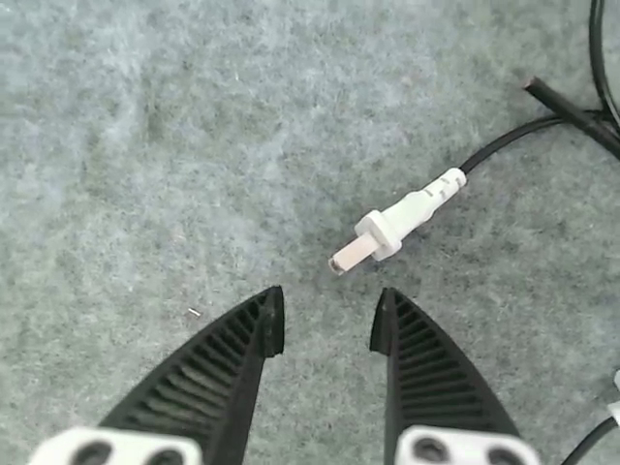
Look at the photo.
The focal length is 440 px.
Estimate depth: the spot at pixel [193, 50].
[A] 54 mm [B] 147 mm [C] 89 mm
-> B
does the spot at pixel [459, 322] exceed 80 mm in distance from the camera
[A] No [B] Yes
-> B
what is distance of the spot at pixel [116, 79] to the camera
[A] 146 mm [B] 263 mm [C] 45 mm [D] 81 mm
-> A
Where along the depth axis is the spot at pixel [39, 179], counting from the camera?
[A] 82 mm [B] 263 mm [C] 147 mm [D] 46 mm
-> C
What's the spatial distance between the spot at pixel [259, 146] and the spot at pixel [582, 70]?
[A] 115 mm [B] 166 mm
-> A
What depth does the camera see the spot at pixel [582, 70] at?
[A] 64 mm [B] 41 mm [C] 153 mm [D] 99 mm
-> C
